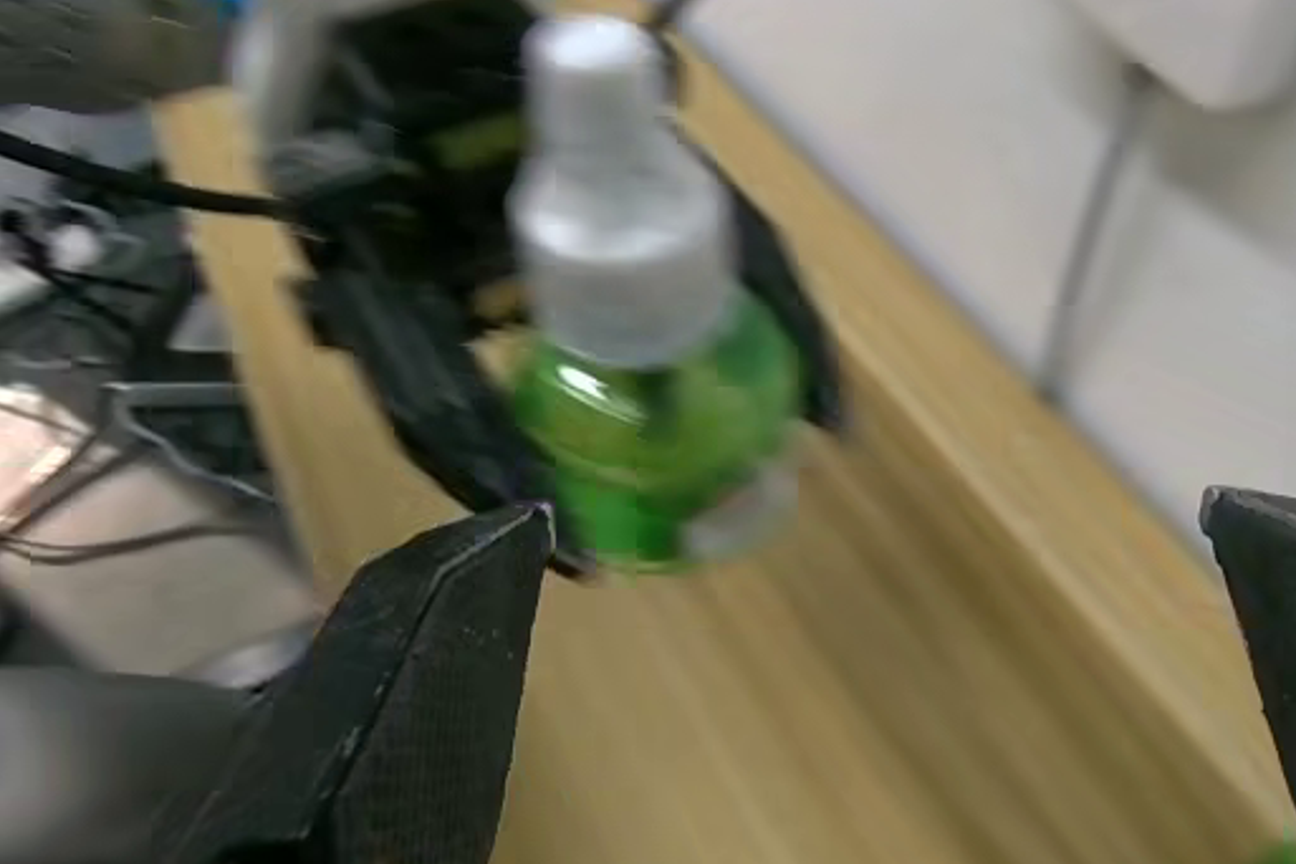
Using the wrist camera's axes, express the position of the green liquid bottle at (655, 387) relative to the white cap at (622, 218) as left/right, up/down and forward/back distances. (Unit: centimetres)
0.1 cm right, then 2.0 cm down, then 2.0 cm forward
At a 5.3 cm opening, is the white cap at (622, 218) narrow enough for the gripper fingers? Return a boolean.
true
